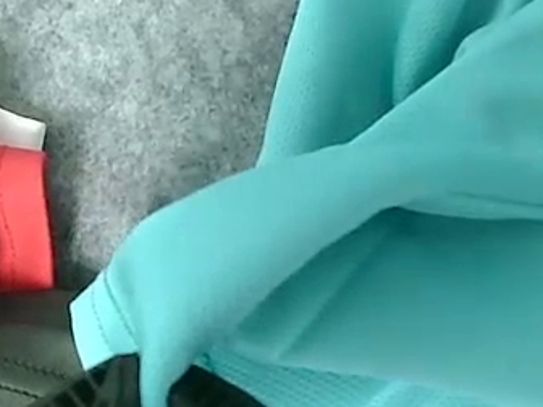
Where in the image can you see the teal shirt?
(448, 167)

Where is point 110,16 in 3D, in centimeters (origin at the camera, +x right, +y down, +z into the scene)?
(-4.3, -4.9, 19.3)

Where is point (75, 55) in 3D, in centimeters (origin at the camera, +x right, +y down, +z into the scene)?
(-5.3, -4.0, 19.6)

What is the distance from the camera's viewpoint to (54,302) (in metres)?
0.18

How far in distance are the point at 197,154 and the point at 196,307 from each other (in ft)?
0.24

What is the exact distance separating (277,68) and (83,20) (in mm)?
55

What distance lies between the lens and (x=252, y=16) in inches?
7.32

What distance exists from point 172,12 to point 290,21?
31mm

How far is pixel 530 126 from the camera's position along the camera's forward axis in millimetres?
149

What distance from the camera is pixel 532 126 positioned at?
0.490ft

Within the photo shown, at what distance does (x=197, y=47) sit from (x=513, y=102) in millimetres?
79

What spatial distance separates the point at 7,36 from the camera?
200 mm

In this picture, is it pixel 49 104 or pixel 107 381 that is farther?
pixel 49 104

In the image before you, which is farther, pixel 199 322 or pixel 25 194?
pixel 25 194

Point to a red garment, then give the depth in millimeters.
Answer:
(4,225), 174 millimeters

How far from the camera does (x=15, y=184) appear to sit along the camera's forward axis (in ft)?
0.57

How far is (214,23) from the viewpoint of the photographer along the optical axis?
0.19 metres

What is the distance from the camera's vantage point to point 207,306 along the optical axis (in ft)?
0.41

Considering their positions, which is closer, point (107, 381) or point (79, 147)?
point (107, 381)
